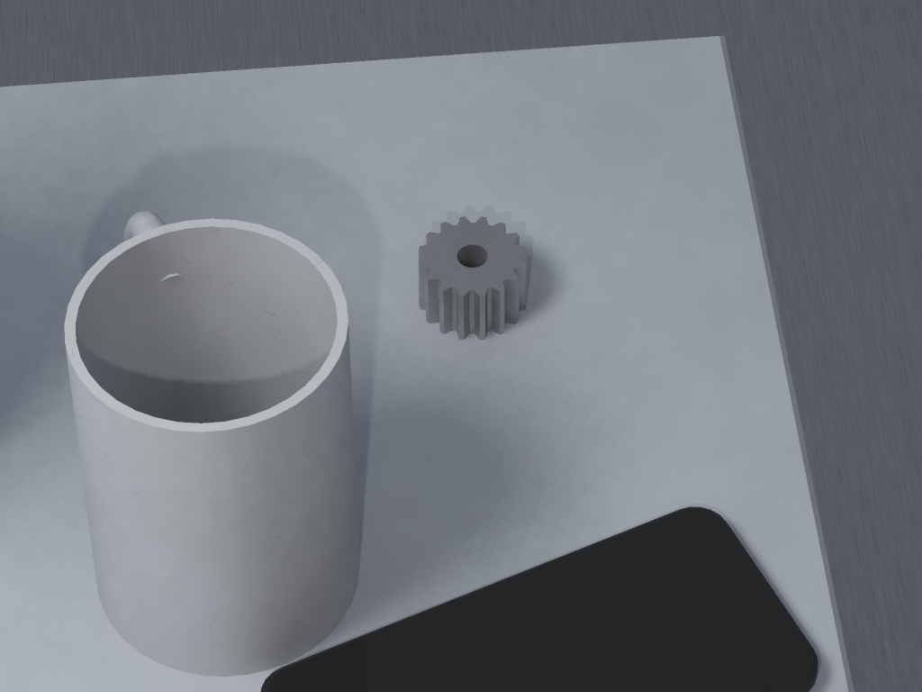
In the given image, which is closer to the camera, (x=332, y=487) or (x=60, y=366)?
(x=332, y=487)

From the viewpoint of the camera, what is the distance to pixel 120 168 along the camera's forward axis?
1.217 meters

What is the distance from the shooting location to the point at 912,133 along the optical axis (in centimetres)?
222.4

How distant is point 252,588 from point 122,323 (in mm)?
83

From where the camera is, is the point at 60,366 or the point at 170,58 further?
the point at 170,58

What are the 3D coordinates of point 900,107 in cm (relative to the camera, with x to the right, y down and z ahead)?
(26.0, -14.1, 223.8)

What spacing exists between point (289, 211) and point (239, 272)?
0.142 m

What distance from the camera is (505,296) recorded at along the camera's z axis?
3.814 ft

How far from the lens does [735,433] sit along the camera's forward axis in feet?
3.747

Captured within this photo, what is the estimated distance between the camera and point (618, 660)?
107.7 centimetres

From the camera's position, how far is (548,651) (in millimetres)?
1079

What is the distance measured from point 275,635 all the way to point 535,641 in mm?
74

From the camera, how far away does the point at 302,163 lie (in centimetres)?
121.7

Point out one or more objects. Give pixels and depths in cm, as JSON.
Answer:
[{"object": "mug", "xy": [220, 498], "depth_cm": 102.3}]

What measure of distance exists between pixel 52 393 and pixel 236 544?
0.137 m

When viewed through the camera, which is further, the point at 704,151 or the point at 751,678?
the point at 704,151

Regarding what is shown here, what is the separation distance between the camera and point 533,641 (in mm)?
1081

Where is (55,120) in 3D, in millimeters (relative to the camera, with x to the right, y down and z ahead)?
(-132, -73, 1231)
